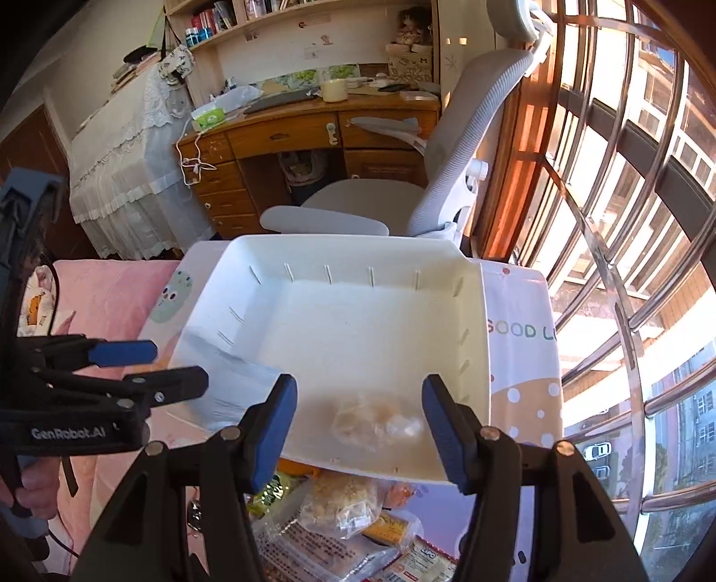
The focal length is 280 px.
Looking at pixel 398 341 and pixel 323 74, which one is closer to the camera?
pixel 398 341

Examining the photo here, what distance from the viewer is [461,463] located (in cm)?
6.9

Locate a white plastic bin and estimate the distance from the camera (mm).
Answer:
(475, 358), 246 mm

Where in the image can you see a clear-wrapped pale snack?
[376,421]

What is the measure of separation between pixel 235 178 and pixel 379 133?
2.314 feet

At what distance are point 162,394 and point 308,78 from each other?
1.567 m

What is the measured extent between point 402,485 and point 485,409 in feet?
0.309

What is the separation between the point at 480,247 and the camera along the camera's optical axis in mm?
831

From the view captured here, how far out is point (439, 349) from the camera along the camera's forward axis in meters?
0.315

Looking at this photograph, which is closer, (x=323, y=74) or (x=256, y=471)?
(x=256, y=471)

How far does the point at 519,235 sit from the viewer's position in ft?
2.273

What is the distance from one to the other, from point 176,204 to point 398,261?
4.667 ft

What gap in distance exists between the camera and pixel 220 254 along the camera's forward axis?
464 mm

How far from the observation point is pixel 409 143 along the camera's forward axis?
764mm

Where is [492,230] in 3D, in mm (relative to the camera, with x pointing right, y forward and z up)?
(402, 731, 234)

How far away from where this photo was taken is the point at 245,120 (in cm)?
82.2

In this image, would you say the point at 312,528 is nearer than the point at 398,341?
Yes

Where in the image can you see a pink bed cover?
(103, 291)

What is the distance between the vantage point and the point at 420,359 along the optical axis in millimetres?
311

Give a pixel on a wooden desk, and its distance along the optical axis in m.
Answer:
[287, 134], 0.863 m

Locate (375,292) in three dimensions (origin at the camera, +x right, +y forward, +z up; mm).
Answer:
(22, 369, 22)

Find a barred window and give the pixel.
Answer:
[627, 224]

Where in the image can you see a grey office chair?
(403, 197)
